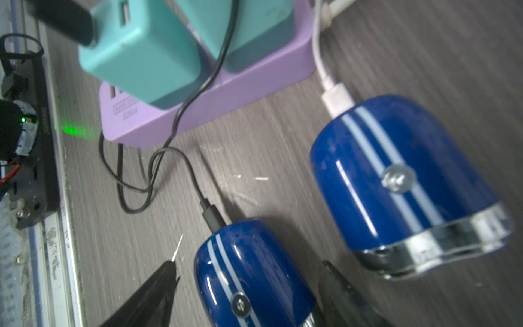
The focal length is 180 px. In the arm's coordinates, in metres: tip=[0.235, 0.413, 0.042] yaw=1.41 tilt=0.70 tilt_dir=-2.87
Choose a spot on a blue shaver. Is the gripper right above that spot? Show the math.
Blue shaver: at (418, 212)
Where the gripper would land: (253, 269)
Error right in the picture: about 0.066 m
Error up in the picture: about 0.030 m
Picture right, in the arm's axes = (cos(yaw), sin(yaw)) = (cos(1.41), sin(1.41)) = (0.160, 0.987)
Picture up, in the arm's axes = (-sin(yaw), cos(yaw)) = (-0.987, 0.160)
Move = error right * picture right + error up * picture up = 0.066 * (0.160, 0.987) + 0.030 * (-0.987, 0.160) = (-0.019, 0.070) m
Goal = tip + move = (0.235, 0.413) + (-0.019, 0.070) = (0.216, 0.483) m
Distance to move = sqrt((-0.019)^2 + 0.070^2) = 0.073 m
Lined up (within 0.02 m)? 0.073 >= 0.02, so no
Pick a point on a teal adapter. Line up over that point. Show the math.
Teal adapter: at (146, 55)
Where the gripper would land: (253, 269)
Error right in the picture: about -0.034 m
Error up in the picture: about 0.091 m
Picture right, in the arm's axes = (cos(yaw), sin(yaw)) = (cos(1.41), sin(1.41)) = (0.160, 0.987)
Picture up, in the arm's axes = (-sin(yaw), cos(yaw)) = (-0.987, 0.160)
Move = error right * picture right + error up * picture up = -0.034 * (0.160, 0.987) + 0.091 * (-0.987, 0.160) = (-0.095, -0.019) m
Goal = tip + move = (0.235, 0.413) + (-0.095, -0.019) = (0.140, 0.394) m
Distance to move = sqrt((-0.095)^2 + (-0.019)^2) = 0.097 m
Lined up before the move (within 0.02 m)? 0.097 >= 0.02, so no
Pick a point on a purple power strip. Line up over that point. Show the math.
Purple power strip: at (135, 124)
Where the gripper would land: (253, 269)
Error right in the picture: about -0.083 m
Error up in the picture: about 0.080 m
Picture right, in the arm's axes = (cos(yaw), sin(yaw)) = (cos(1.41), sin(1.41)) = (0.160, 0.987)
Picture up, in the arm's axes = (-sin(yaw), cos(yaw)) = (-0.987, 0.160)
Move = error right * picture right + error up * picture up = -0.083 * (0.160, 0.987) + 0.080 * (-0.987, 0.160) = (-0.092, -0.069) m
Goal = tip + move = (0.235, 0.413) + (-0.092, -0.069) = (0.143, 0.344) m
Distance to move = sqrt((-0.092)^2 + (-0.069)^2) = 0.115 m
Lined up before the move (within 0.02 m)? 0.115 >= 0.02, so no
